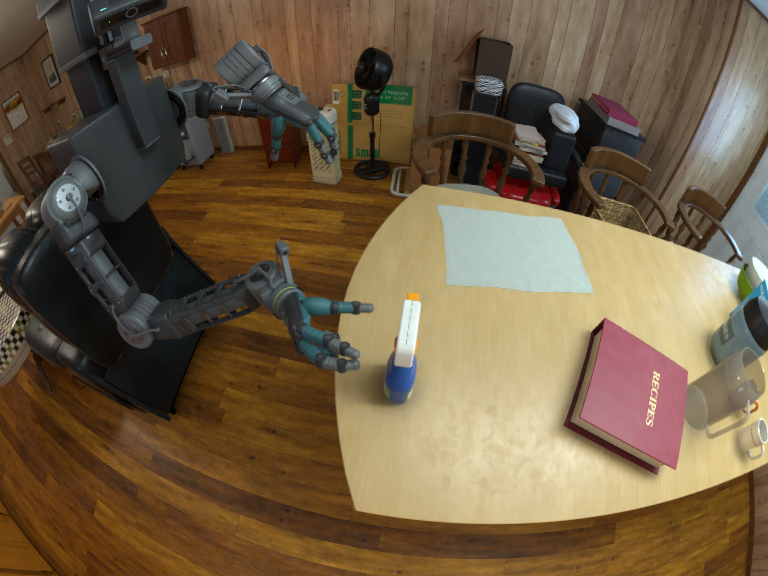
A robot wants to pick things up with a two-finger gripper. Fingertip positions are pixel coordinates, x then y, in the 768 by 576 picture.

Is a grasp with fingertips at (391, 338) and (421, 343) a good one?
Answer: Yes

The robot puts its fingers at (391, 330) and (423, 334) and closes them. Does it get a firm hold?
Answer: Yes

